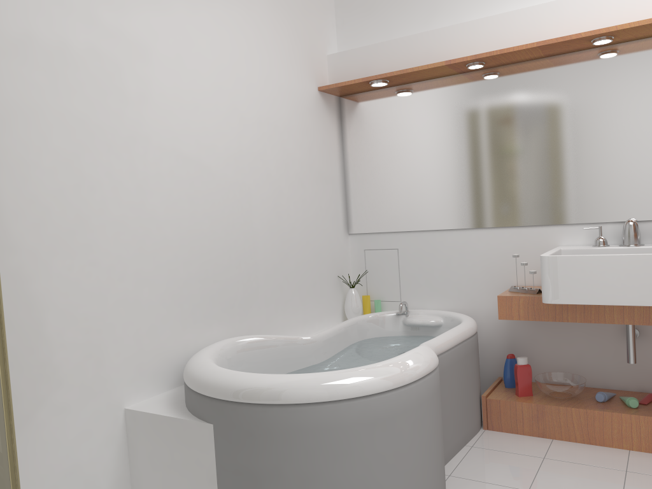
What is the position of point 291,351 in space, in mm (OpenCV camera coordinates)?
(-168, 515, 2726)

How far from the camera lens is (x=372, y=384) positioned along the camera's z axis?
184cm

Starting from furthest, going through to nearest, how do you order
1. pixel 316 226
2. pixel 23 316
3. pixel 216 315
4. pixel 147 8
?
pixel 316 226 → pixel 216 315 → pixel 147 8 → pixel 23 316

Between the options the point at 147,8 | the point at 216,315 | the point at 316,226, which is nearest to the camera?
the point at 147,8

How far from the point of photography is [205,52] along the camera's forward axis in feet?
8.50

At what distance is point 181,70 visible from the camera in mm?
2454

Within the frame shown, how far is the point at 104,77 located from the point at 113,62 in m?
0.08

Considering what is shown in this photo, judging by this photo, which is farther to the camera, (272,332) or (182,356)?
(272,332)

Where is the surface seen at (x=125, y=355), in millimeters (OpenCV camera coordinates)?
(-769, 425, 2160)

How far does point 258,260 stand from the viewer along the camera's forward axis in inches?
113

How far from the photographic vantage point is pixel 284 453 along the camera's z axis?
5.91 feet

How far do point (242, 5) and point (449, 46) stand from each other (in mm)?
1140

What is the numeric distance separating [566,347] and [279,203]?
1.73m

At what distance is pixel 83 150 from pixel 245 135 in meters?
0.94

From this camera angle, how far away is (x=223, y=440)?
6.19ft

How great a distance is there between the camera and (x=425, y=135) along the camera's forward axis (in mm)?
3362

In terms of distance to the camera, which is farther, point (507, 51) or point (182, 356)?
point (507, 51)

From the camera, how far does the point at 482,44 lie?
3021 mm

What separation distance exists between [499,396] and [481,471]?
1.78ft

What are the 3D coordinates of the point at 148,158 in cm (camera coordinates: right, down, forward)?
(-72, -35, 228)

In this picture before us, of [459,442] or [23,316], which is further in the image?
[459,442]

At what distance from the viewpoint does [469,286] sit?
3.30 m

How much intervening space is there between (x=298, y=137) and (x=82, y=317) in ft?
5.43
